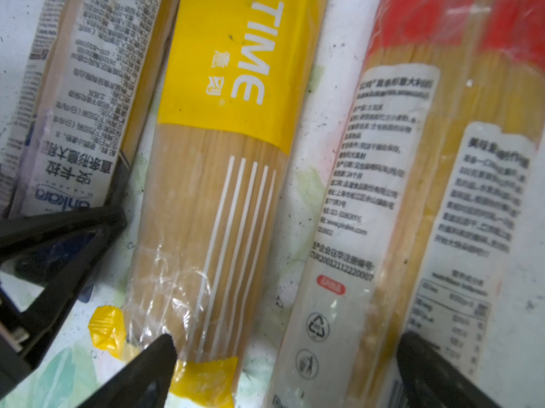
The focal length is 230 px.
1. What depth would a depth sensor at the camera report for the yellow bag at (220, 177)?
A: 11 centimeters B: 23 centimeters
A
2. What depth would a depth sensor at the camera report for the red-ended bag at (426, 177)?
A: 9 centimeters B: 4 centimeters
A
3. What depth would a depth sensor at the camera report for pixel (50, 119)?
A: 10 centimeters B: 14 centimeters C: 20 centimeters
B
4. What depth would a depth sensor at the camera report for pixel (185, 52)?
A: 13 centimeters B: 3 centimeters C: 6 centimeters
A
